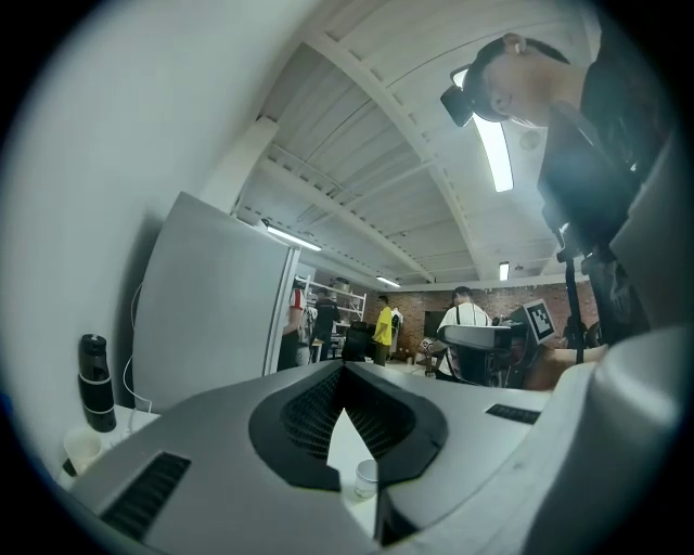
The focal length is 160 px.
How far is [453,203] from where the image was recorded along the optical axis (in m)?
1.738

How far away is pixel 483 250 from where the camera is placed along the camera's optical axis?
114.03 inches

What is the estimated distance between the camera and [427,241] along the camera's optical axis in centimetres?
307.9

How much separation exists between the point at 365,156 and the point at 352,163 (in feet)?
0.598

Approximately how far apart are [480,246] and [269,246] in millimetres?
3761

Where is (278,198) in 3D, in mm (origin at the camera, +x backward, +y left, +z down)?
(-2532, 1177, -1350)

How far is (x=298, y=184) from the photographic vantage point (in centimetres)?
203.4

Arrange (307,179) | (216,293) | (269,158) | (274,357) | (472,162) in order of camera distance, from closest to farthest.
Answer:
(216,293), (274,357), (472,162), (269,158), (307,179)

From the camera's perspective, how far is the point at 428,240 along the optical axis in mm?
3028

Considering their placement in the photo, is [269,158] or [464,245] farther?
[464,245]

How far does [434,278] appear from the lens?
194.58 inches

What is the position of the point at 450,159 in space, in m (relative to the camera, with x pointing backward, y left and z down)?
(-1.378, -1.119, -1.278)

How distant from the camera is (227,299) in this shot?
51.7 centimetres

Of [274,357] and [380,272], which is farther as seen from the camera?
[380,272]

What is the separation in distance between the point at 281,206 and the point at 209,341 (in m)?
2.835

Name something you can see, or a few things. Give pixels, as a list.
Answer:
- cup (367,475)

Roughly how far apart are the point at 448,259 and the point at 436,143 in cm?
301.4

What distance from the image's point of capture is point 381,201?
228.0cm
